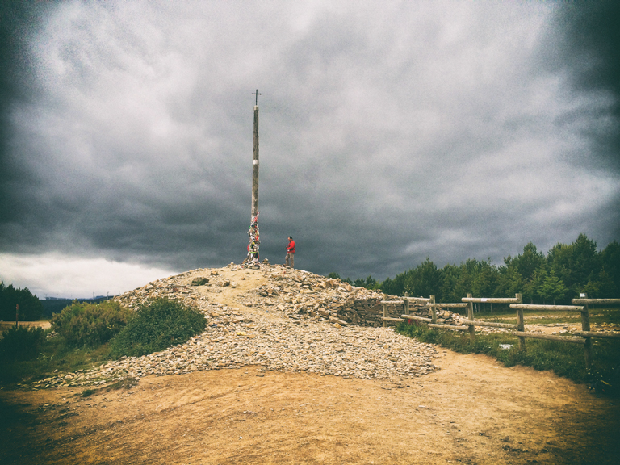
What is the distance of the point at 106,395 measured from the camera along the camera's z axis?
27.6ft

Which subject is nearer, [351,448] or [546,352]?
[351,448]

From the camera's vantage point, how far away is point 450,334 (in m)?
12.8

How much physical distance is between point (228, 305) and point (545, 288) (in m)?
50.6

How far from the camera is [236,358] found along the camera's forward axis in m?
10.7

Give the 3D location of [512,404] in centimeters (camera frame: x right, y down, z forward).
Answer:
(426, 363, 694)

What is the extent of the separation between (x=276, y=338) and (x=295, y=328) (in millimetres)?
1960

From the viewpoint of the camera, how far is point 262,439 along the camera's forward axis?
5.49m

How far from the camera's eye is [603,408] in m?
6.20

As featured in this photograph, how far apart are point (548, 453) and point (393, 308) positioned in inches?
519

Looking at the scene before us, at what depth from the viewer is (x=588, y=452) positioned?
4.82 metres

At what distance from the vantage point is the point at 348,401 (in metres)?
7.29

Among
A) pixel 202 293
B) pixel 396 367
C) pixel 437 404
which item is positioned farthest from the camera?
pixel 202 293

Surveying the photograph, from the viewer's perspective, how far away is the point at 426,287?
157 feet

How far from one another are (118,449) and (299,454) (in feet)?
10.4

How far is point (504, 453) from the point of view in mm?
5039

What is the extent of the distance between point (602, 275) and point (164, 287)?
53141 mm

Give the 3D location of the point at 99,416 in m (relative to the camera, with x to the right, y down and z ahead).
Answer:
(-4.58, 4.00, 7.17)

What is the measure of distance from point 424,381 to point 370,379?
1.46 metres

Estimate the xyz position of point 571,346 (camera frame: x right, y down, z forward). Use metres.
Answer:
(7.46, 3.26, 9.41)

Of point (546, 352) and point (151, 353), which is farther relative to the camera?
point (151, 353)

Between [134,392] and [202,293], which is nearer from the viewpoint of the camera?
[134,392]

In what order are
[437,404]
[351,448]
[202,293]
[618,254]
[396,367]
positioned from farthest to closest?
[618,254] → [202,293] → [396,367] → [437,404] → [351,448]
